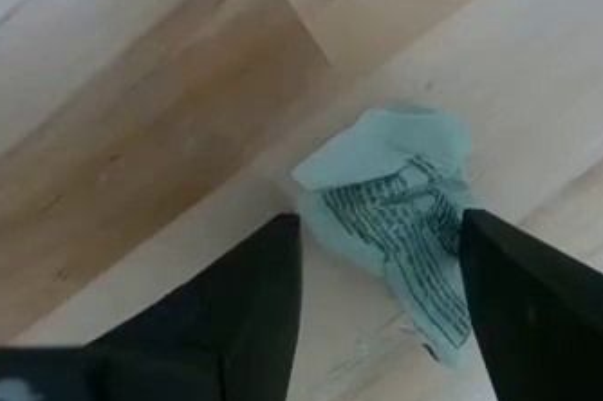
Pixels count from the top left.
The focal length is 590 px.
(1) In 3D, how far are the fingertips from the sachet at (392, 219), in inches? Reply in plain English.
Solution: Looks like 0.3 inches.
